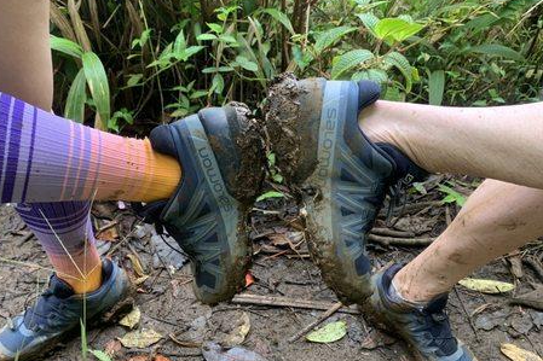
How far is the shoe sole at (308, 178) from me, looking through this camera? Tell me briefly.
=> Somewhere near 0.892 m.
Estimate how far from the lens the small twig at (287, 302) is. Tell me briefly.
=> It's 1.139 m away.
If I'm looking through this camera, how far away is the broad green leaf at (97, 86)? Tell me briefly.
=> That's 1.179 m.
ok so the hiking shoe at (334, 172) and the spot at pixel (267, 327), which one is further away from the camera in this shot
Tell me briefly.
=> The spot at pixel (267, 327) is more distant.
nearer the camera? the spot at pixel (192, 25) or the spot at pixel (218, 145)
Tell me briefly.
=> I'd say the spot at pixel (218, 145).
What distance separates the shoe sole at (308, 178) from the small twig at (287, 302)? Tell me briefly.
=> Roughly 0.295 m in a straight line.
Check: the spot at pixel (293, 286) nearer than 0.7 m to camera? Yes or no?
=> no
